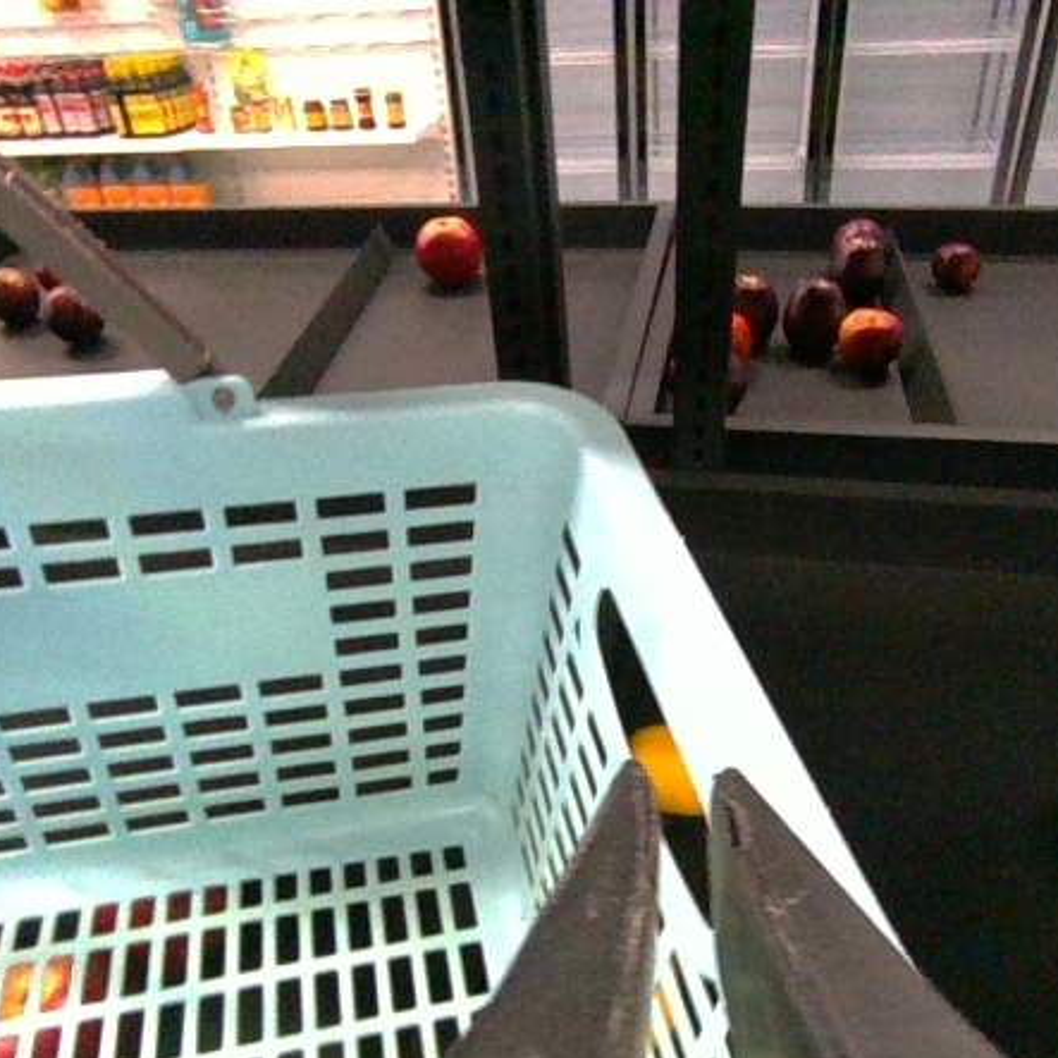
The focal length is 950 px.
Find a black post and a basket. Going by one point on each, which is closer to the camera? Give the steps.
Black post: pixel (505, 48), depth ≈ 68.0 cm
Basket: pixel (228, 734), depth ≈ 36.5 cm
Comparison: 36.5 < 68.0
Closer: basket
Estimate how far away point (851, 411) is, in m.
1.071
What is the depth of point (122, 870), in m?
0.383
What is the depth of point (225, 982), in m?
0.354
